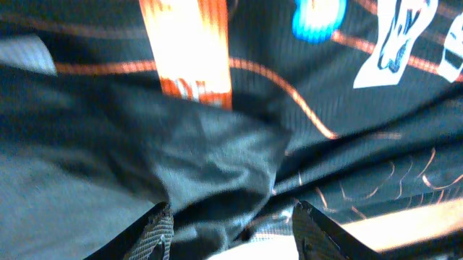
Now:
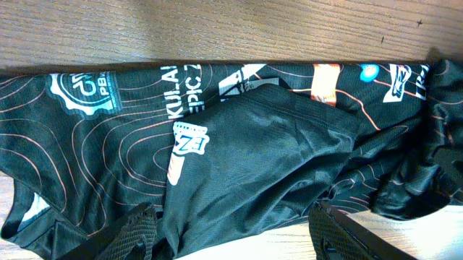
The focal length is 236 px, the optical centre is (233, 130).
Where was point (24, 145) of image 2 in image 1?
out of view
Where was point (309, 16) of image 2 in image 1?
out of view
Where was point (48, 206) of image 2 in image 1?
out of view
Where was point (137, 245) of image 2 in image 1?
on the gripper
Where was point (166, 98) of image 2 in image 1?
out of view
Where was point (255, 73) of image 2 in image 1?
out of view
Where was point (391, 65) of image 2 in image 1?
out of view
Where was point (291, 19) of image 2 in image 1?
out of view
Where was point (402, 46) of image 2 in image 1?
out of view
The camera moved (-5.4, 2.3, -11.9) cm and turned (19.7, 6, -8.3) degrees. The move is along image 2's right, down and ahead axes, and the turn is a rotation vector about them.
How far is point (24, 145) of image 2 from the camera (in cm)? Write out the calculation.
In image 1: out of view, so can't triangulate
Estimated depth ≈ 15.8 cm
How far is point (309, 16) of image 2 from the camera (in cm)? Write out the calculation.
In image 1: out of view, so can't triangulate
Estimated depth ≈ 18.7 cm
